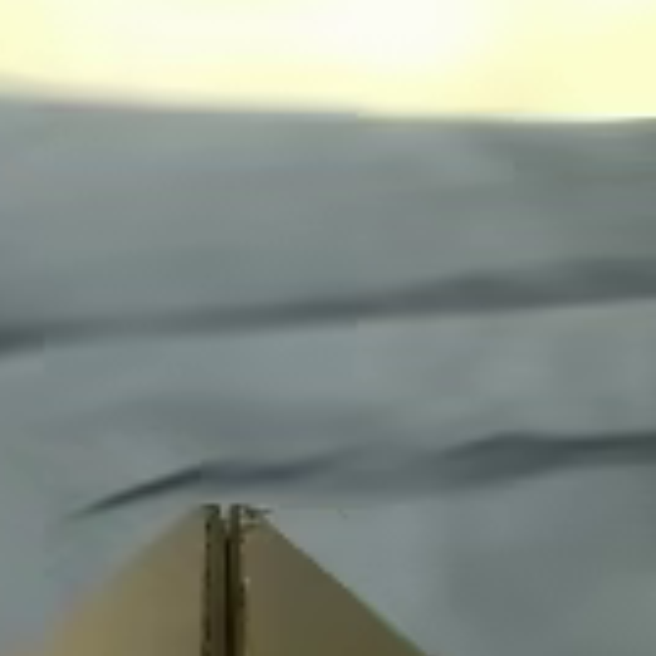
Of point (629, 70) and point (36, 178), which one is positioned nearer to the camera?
point (36, 178)

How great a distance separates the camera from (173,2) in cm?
28.9

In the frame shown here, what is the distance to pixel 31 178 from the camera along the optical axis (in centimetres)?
26.7

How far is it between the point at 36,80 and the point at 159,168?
0.036 m

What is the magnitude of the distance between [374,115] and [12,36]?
0.100m

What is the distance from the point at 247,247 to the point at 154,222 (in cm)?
2.6

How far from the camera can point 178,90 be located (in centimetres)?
28.8

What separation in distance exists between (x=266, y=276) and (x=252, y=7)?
0.225 ft

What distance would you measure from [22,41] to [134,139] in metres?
0.034

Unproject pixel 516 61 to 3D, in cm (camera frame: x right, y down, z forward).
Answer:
(5.4, -7.6, 34.5)

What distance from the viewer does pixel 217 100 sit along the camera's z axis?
0.294 m

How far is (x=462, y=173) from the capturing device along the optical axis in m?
0.333

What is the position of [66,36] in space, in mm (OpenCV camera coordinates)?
(-61, -68, 274)

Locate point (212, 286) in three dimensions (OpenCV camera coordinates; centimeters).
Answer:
(-2.9, -1.0, 29.1)

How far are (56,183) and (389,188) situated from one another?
0.308 feet

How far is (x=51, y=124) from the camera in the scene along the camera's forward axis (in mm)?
271

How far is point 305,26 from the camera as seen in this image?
1.014ft

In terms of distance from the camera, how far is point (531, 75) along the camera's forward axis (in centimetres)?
34.7

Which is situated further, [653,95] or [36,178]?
[653,95]

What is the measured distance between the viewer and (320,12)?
312mm
